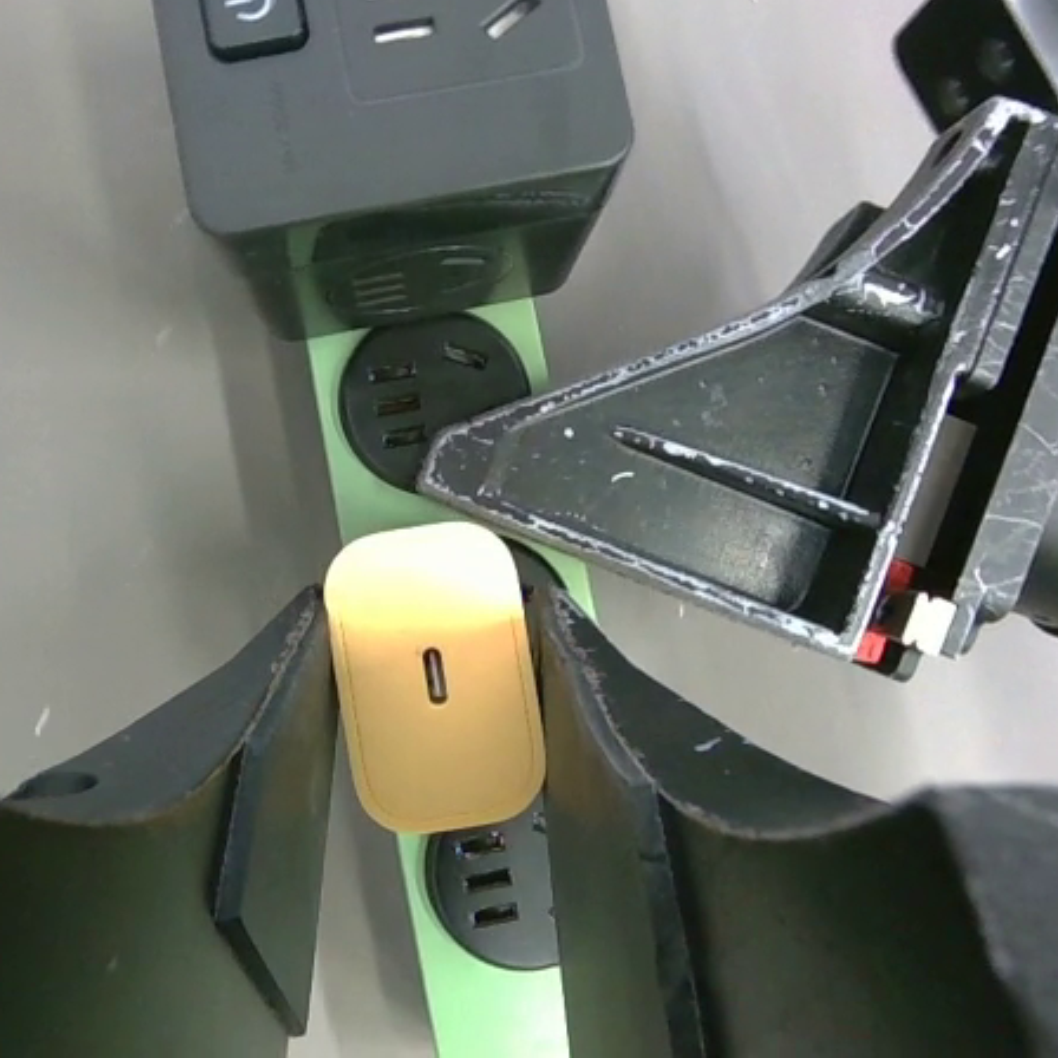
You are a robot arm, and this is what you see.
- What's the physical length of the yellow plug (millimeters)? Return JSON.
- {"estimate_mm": 41}
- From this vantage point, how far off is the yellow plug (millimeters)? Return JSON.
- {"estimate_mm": 130}
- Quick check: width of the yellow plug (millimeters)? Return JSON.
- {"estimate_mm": 27}
